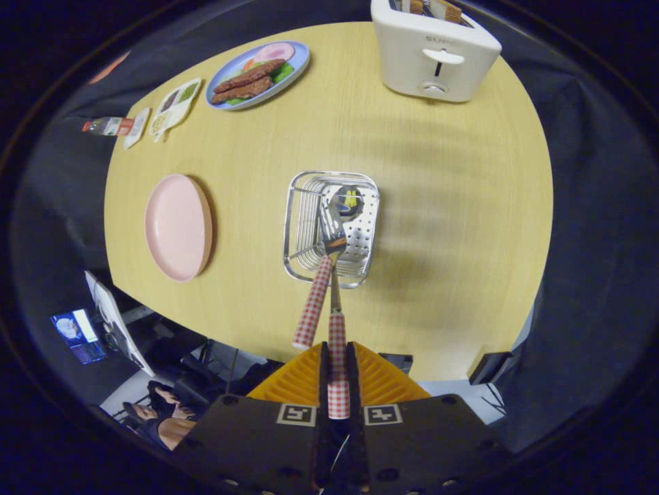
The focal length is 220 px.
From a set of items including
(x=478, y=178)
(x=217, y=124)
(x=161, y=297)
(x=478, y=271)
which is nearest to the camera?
(x=478, y=178)

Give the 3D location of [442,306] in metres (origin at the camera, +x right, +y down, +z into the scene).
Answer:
(0.152, 0.092, 0.263)

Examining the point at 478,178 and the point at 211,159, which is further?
the point at 211,159

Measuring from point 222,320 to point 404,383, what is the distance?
385 millimetres

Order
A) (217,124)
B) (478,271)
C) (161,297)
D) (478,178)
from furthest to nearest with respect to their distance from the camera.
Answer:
(161,297), (217,124), (478,271), (478,178)

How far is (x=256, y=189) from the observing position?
29.6 centimetres

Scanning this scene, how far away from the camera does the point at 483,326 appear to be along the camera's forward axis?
25.0cm

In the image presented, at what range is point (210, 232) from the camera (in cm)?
31.4

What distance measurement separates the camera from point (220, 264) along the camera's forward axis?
33.9cm

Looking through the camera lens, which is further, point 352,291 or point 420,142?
point 352,291

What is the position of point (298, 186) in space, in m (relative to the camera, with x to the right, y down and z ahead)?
(-0.042, -0.092, 0.281)

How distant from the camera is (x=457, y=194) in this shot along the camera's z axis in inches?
9.21

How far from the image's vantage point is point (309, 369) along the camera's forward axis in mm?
102

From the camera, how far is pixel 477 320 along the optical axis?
251 mm

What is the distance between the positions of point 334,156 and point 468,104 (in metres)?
0.22

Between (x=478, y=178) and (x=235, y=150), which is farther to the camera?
(x=235, y=150)

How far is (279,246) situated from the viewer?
1.001 feet

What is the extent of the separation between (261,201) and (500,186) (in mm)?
331

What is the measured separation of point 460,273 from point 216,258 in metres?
0.37

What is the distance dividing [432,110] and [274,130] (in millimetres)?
223

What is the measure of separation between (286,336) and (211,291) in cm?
16.7

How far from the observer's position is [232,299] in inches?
13.74

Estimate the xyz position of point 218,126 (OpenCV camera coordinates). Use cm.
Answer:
(-19.7, -24.0, 29.0)
